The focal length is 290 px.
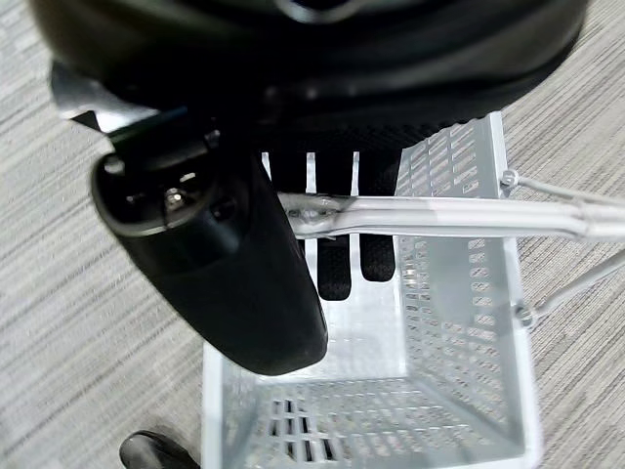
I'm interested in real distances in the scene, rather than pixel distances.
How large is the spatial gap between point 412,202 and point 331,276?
2.09 inches

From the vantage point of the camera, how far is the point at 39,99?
2.497ft

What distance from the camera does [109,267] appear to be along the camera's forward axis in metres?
0.644

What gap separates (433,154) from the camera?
0.313 metres

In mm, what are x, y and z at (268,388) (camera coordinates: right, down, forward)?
(-52, 171, 349)

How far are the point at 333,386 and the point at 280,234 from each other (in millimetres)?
346

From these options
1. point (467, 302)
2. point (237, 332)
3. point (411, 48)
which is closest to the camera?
point (411, 48)

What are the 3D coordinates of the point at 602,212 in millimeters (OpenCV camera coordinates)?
(108, -12, 109)

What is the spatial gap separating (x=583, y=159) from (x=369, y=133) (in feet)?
2.960

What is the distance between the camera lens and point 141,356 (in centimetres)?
59.7

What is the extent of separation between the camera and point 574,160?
0.691 metres

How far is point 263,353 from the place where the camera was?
7.7cm

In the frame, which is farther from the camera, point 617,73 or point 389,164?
point 617,73

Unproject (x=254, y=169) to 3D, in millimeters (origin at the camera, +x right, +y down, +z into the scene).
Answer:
(-12, -15, 60)

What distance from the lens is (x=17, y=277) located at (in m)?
0.646

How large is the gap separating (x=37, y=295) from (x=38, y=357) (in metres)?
0.129

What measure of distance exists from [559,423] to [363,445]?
0.595 metres

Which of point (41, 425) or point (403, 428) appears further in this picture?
point (41, 425)

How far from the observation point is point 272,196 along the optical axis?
6.4 cm

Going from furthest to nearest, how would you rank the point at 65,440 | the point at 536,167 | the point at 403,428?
the point at 536,167 → the point at 65,440 → the point at 403,428

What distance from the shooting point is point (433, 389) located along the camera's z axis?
0.325 m

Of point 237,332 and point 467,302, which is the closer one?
point 237,332

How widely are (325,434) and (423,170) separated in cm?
28.3
